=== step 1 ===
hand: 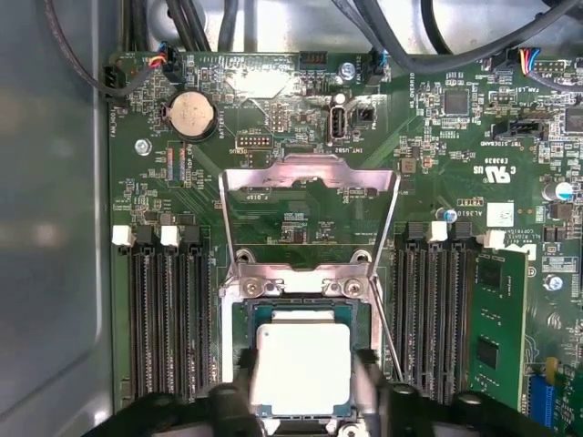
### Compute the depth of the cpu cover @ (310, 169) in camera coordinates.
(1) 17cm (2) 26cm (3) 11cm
(1)

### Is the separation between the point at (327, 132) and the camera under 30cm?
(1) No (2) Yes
(2)

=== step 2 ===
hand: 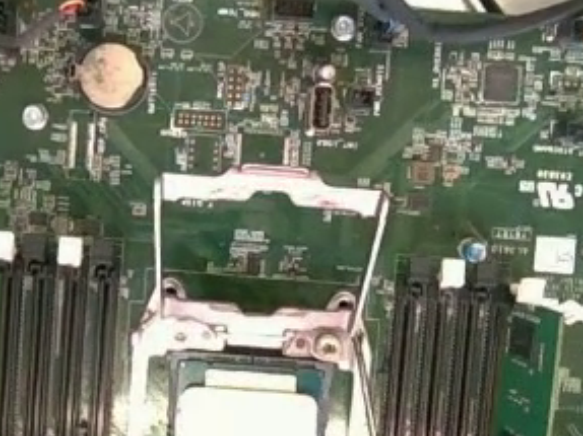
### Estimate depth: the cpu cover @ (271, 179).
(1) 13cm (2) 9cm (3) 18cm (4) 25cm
(4)

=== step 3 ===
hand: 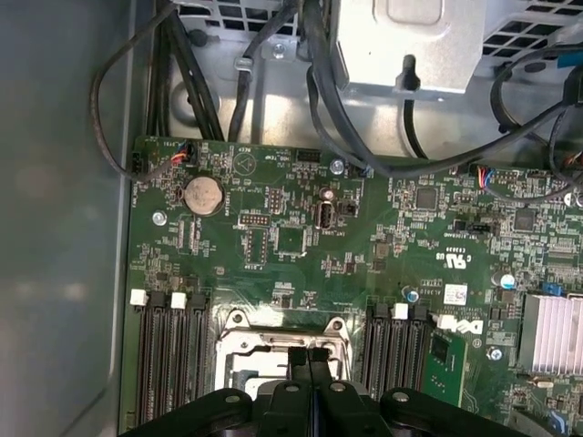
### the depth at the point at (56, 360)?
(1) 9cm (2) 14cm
(2)

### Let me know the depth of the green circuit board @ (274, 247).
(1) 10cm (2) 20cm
(2)

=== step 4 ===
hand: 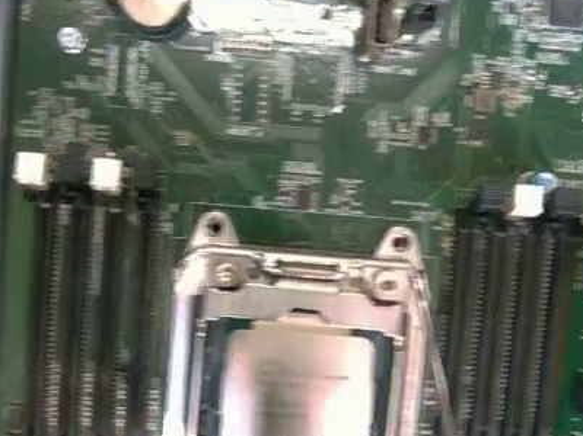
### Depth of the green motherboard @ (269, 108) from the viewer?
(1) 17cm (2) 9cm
(1)

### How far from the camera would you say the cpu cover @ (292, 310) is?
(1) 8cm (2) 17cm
(2)

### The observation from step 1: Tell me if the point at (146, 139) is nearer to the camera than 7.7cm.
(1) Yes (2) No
(2)

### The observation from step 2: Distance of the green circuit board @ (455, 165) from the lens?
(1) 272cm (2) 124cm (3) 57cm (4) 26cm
(4)

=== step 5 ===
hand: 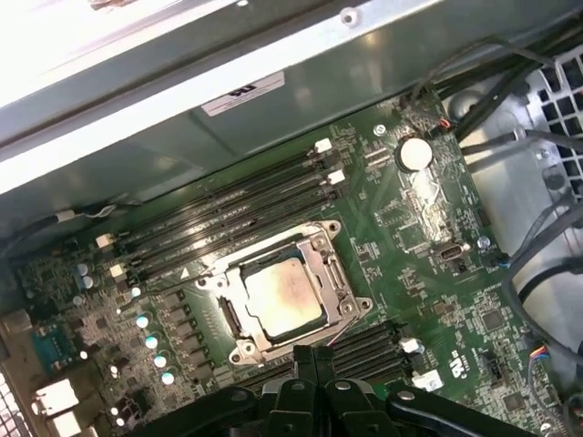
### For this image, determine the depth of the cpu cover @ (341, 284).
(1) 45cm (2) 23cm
(2)

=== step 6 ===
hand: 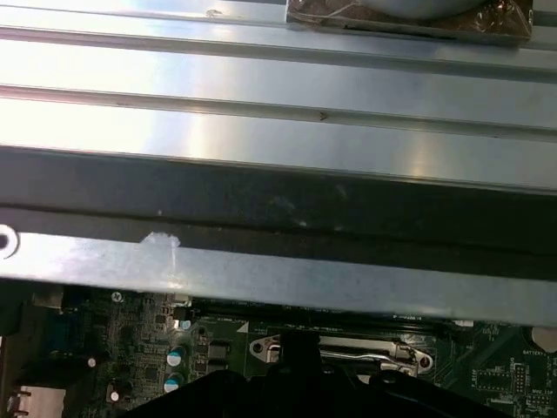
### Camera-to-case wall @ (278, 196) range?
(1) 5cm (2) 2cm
(1)

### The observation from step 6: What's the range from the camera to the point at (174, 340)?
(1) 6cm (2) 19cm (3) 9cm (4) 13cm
(2)

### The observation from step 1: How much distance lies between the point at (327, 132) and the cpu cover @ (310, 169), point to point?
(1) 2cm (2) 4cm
(1)

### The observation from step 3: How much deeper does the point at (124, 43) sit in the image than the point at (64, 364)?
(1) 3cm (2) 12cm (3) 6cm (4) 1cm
(1)

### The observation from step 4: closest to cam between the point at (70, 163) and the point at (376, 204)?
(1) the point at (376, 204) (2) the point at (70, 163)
(2)

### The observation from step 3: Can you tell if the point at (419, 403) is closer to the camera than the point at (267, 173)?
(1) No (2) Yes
(2)

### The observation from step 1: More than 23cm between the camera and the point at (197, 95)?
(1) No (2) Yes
(1)

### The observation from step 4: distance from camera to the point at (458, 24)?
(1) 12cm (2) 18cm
(2)

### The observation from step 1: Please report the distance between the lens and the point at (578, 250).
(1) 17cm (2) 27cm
(1)

